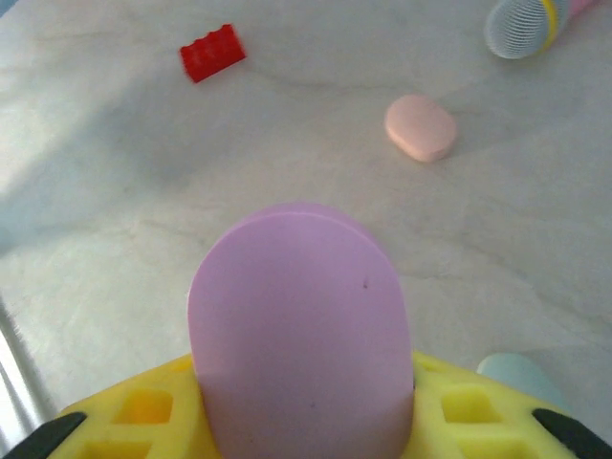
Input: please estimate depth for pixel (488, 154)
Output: 30.2 centimeters
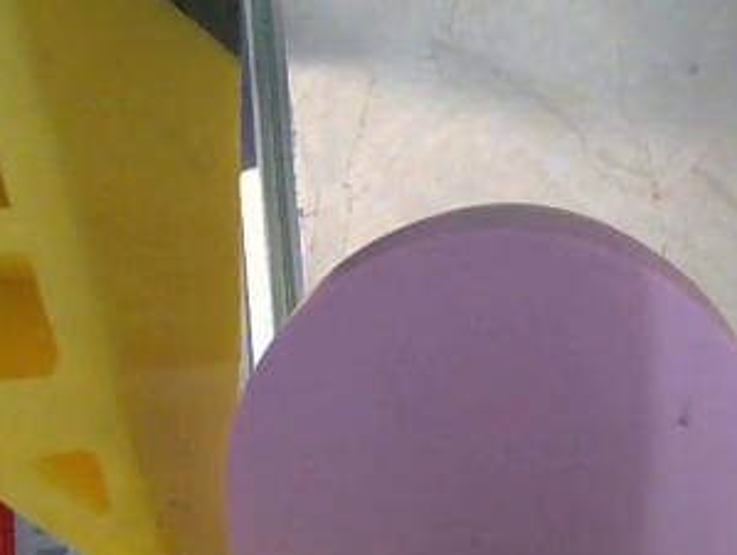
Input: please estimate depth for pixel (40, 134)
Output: 7.1 centimeters
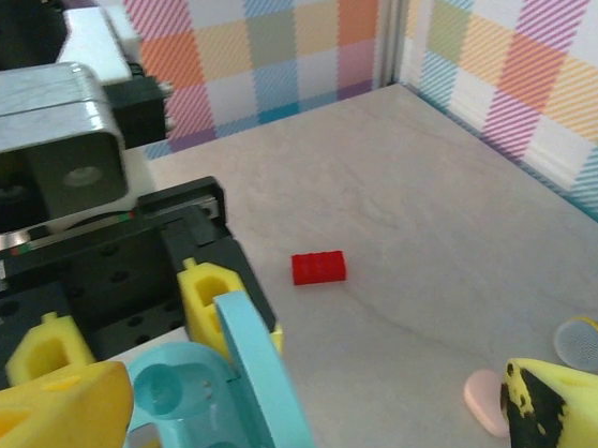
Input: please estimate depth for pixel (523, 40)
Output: 58.3 centimeters
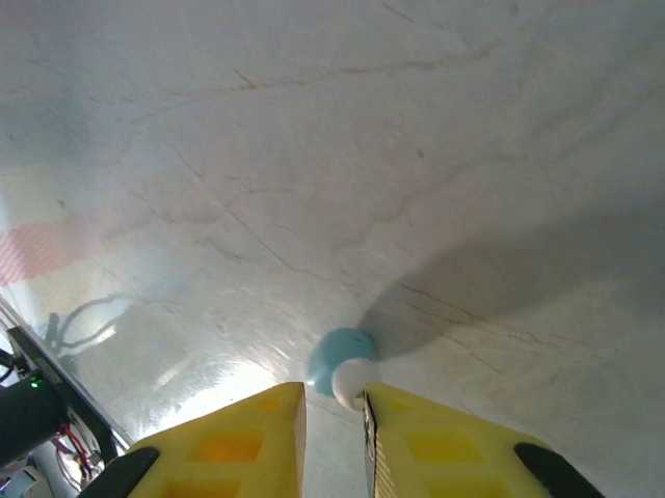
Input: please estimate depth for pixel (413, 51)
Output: 7.8 centimeters
